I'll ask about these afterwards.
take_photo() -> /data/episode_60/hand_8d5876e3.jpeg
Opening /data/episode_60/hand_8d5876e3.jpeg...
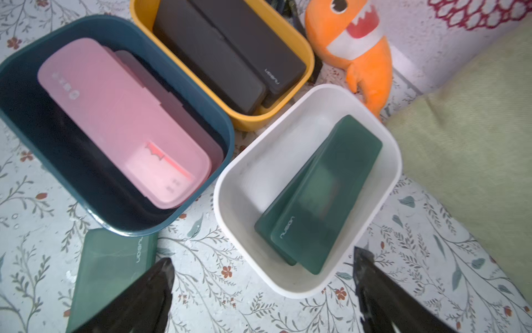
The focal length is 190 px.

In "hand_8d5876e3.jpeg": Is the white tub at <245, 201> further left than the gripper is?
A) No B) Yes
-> B
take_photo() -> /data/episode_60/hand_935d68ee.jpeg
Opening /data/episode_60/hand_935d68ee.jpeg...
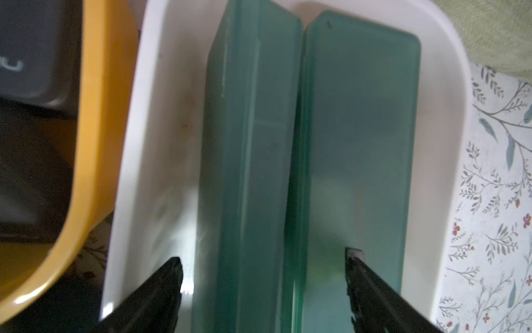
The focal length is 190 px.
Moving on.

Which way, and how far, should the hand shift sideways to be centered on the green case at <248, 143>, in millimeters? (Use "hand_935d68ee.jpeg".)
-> Left 7 mm
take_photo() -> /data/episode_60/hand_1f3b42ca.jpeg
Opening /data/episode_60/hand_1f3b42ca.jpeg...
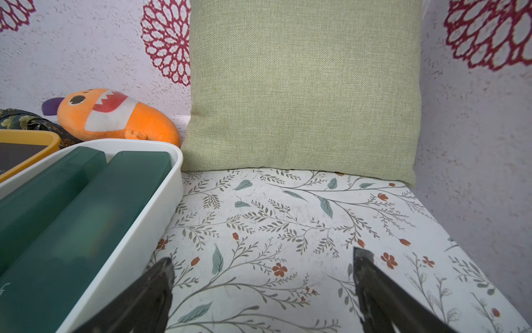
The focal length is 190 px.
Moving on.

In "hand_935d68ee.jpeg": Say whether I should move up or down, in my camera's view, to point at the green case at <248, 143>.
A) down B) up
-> B
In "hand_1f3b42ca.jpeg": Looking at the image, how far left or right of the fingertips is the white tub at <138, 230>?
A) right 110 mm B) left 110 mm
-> B
